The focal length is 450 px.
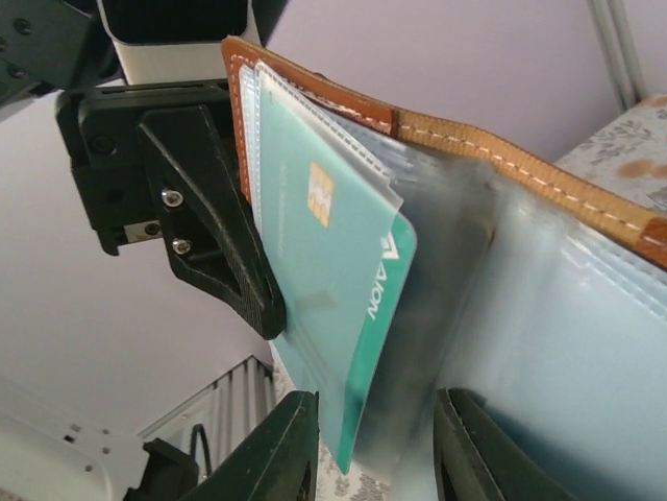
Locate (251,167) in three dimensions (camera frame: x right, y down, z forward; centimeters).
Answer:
(-2.0, -2.0, 11.2)

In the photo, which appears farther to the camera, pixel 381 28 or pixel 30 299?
pixel 30 299

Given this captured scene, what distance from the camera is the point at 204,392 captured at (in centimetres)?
73.4

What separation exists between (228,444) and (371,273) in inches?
23.42

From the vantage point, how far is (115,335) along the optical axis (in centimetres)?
67.8

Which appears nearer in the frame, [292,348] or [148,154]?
[292,348]

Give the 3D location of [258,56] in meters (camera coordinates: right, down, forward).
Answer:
(-0.016, -0.041, 0.096)

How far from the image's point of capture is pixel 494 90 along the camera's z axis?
0.631 meters

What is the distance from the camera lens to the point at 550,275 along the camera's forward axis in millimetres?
69

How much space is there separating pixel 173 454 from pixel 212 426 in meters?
0.248

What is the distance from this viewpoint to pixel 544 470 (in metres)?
0.075

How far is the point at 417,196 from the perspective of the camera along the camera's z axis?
0.071 m

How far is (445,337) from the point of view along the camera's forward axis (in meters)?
0.085

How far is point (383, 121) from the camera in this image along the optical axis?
7.6 cm

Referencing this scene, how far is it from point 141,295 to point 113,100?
56.0 centimetres

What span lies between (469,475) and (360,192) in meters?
0.046
